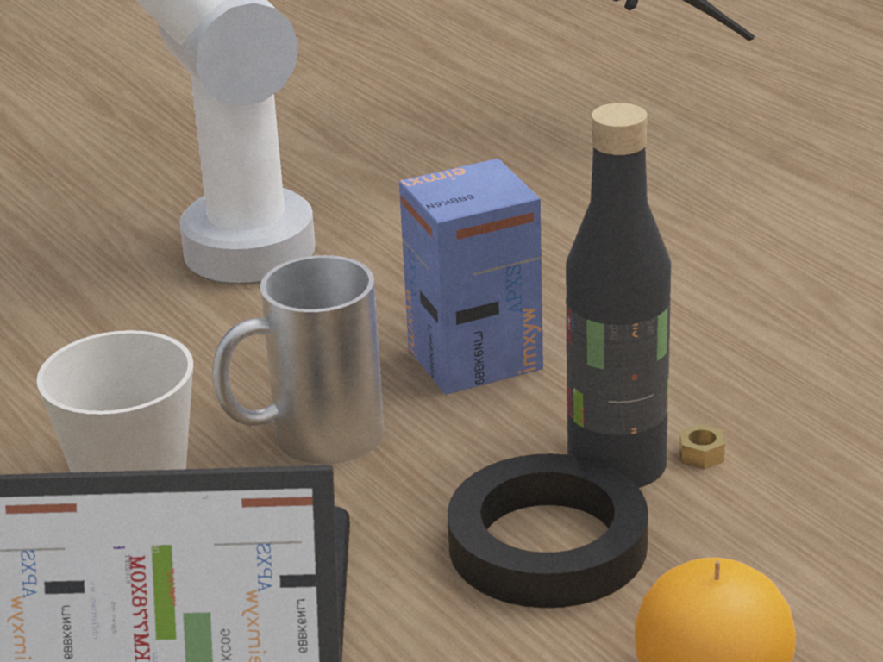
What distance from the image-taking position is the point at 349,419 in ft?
3.91

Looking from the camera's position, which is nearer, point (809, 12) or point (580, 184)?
point (580, 184)

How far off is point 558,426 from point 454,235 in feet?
0.45

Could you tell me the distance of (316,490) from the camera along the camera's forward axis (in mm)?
859

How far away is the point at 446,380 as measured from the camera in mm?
1259

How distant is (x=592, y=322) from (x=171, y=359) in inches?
10.13

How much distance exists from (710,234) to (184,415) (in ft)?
1.51

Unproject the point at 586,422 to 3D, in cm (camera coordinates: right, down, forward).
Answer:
(8.5, 5.4, 115.2)

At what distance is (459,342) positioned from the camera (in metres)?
1.25

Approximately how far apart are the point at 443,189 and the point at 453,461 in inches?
6.79

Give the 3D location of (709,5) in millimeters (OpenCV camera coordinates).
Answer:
(205, -249, 1508)

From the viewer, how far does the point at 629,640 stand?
3.454 feet

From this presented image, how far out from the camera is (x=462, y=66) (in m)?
1.71

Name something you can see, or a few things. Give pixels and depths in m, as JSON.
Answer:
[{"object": "bottle", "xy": [618, 309], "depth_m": 1.104}]

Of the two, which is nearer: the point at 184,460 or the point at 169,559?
the point at 169,559

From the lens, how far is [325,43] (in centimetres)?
176.7

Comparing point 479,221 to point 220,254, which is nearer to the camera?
point 479,221

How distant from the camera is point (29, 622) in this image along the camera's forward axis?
0.87 m
